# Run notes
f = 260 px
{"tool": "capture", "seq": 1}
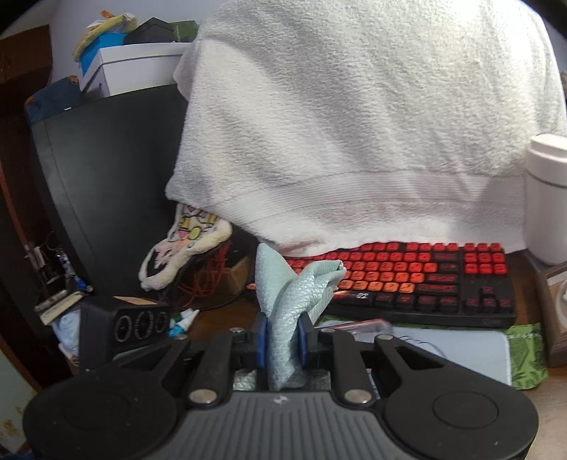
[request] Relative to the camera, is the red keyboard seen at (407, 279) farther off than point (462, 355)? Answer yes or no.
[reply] yes
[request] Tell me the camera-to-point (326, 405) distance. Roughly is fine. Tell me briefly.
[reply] I'd say 5 cm.
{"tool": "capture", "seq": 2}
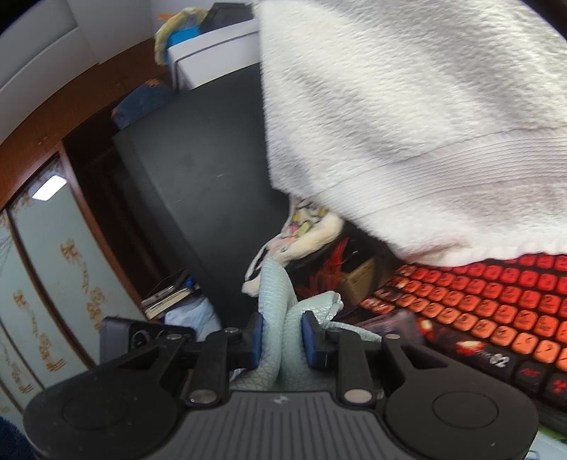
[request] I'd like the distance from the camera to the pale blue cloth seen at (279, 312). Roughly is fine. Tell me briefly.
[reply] About 13 cm.
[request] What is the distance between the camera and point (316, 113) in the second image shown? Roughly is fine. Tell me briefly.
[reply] 24 cm or so.
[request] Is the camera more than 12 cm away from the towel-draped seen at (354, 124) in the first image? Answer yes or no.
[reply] yes
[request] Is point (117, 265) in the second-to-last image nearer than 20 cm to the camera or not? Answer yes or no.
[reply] no
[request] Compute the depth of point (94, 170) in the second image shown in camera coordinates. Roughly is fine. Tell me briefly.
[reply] Around 200 cm.
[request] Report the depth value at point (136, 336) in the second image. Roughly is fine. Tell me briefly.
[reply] It's about 15 cm away.
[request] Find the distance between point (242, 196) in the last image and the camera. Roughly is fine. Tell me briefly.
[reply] The camera is 40 cm from point (242, 196) in the last image.
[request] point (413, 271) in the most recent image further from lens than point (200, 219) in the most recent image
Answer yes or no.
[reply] no
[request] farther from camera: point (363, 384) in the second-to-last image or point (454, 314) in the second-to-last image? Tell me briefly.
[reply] Point (454, 314) in the second-to-last image is more distant.
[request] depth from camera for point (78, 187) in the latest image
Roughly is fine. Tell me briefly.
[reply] About 136 cm.
